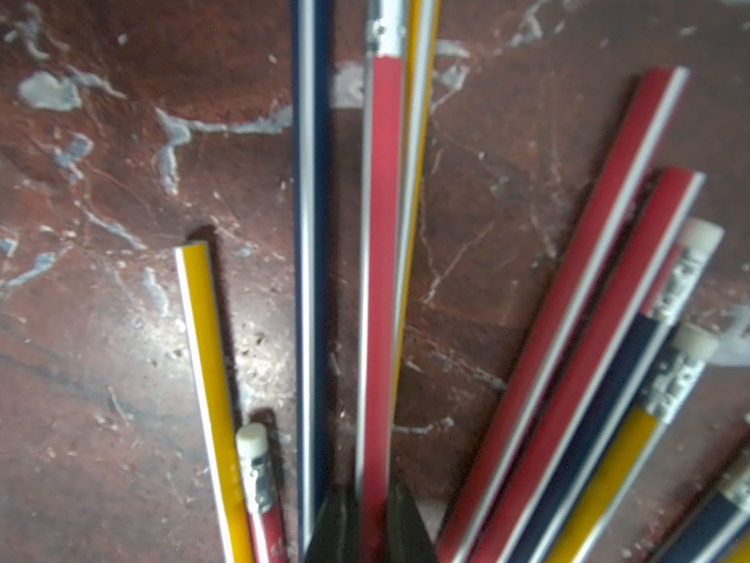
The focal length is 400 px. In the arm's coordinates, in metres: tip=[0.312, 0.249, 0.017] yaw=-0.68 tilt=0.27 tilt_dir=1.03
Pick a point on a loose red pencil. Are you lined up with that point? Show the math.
Loose red pencil: pixel (273, 542)
Spot straight below the gripper: (368, 505)
Gap right in the picture ≈ -0.024 m
Gap up in the picture ≈ -0.013 m
Picture right, in the arm's axes = (cos(yaw), sin(yaw)) = (cos(-0.68), sin(-0.68)) = (0.778, -0.629)
Picture up, in the arm's axes = (-sin(yaw), cos(yaw)) = (0.629, 0.778)
Move = gap right × picture right + gap up × picture up = -0.024 × (0.778, -0.629) + (-0.013) × (0.629, 0.778) = (-0.027, 0.005) m
Target = tip + move = (0.312, 0.249) + (-0.027, 0.005) = (0.285, 0.254) m
Distance to move = √((-0.027)² + 0.005²) = 0.027 m
Lined up (within 0.02 m)? 0.027 ≥ 0.02, so no
